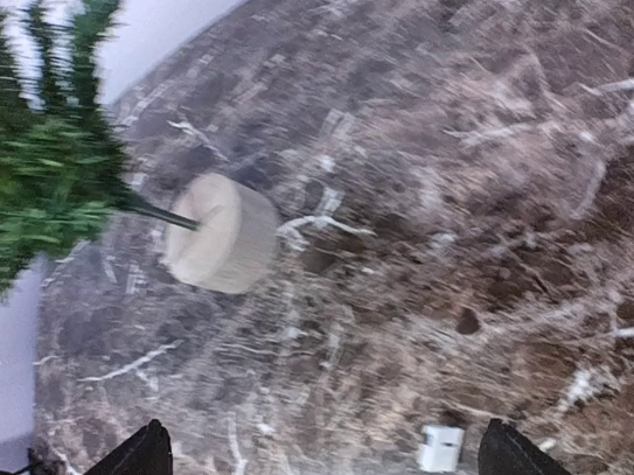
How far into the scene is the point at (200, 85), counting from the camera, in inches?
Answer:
It's roughly 19.1 inches from the lens.
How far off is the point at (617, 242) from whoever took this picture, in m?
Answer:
Looks like 0.182 meters.
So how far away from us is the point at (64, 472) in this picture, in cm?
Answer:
Its depth is about 48.1 centimeters.
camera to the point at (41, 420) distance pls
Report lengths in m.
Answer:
Its depth is about 0.575 meters.
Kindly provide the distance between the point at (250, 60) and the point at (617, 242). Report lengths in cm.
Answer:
Looks like 41.1 centimeters.
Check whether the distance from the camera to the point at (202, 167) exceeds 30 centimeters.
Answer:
Yes
